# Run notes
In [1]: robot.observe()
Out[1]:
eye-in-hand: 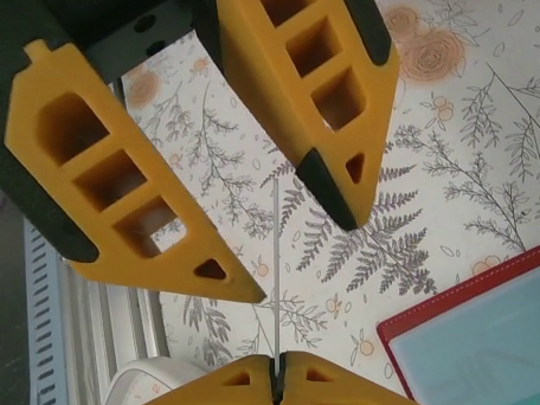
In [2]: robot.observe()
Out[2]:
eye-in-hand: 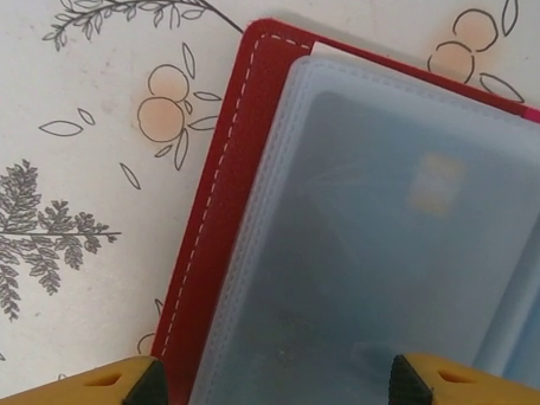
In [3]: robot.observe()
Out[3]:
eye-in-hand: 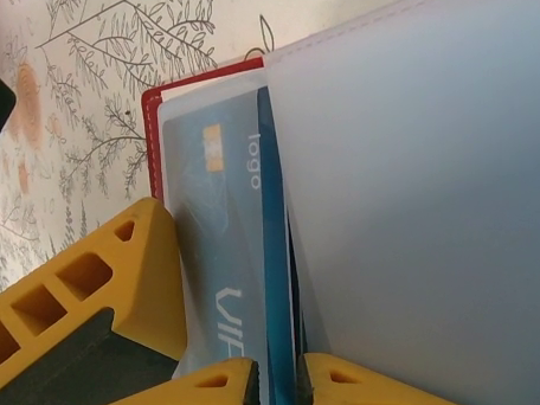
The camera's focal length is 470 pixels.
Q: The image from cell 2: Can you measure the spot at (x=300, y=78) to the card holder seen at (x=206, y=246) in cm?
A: 4.0 centimeters
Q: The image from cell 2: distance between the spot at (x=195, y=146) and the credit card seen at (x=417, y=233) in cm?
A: 5.0 centimeters
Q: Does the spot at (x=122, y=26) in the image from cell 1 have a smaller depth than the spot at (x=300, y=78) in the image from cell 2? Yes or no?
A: no
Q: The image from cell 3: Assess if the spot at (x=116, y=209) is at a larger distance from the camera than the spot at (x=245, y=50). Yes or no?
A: yes
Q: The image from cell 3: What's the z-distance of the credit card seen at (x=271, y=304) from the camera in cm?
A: 9.9 centimeters
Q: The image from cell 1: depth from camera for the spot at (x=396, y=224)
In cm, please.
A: 29.4 centimeters
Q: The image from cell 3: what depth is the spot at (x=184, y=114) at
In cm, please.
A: 12.1 centimeters
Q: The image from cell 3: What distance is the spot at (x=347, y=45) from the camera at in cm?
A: 7.8 centimeters
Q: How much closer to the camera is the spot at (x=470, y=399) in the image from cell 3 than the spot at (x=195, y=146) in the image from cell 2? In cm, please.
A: 3.1 centimeters
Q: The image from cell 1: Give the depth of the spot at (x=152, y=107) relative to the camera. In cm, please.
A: 43.8 centimeters
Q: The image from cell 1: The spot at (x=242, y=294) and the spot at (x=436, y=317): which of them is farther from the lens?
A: the spot at (x=436, y=317)
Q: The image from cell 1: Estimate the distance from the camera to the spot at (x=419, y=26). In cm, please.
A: 33.6 centimeters
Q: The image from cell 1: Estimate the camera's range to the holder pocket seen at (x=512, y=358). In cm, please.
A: 23.2 centimeters
